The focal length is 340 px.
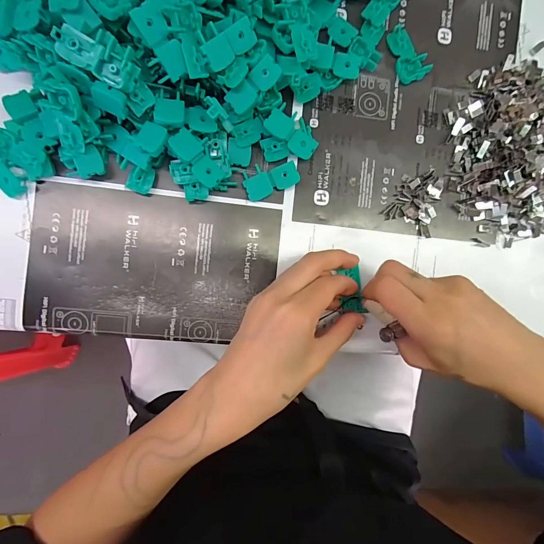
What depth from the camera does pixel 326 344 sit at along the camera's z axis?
9.50 inches

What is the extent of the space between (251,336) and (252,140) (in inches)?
5.79

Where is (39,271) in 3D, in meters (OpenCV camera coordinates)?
(-0.169, 0.000, 0.244)

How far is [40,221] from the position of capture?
243 mm

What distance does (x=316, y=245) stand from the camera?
27.3 centimetres

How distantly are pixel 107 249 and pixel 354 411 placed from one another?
0.32 metres

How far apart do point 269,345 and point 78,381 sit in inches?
36.40

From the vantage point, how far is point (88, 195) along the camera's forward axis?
24.9cm

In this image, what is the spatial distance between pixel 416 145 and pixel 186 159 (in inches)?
7.44

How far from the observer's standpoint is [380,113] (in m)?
0.28

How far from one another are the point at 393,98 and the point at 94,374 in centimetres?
98.7

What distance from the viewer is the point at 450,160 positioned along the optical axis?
0.28m

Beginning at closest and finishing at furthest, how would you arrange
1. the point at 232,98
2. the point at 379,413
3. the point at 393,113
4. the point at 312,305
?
the point at 312,305, the point at 232,98, the point at 393,113, the point at 379,413

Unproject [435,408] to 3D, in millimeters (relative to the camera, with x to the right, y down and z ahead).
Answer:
(521, 433, 1068)

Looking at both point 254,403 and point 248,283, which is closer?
point 254,403

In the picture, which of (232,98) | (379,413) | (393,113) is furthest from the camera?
(379,413)

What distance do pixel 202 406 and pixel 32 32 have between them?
0.26 metres

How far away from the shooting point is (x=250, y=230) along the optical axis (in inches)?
10.42

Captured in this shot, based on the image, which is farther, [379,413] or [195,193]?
[379,413]

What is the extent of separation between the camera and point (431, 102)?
0.925ft

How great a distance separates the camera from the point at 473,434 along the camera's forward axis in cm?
97.3

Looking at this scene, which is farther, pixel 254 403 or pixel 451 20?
pixel 451 20

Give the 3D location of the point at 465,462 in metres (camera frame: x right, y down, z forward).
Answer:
(0.570, 0.563, 0.989)
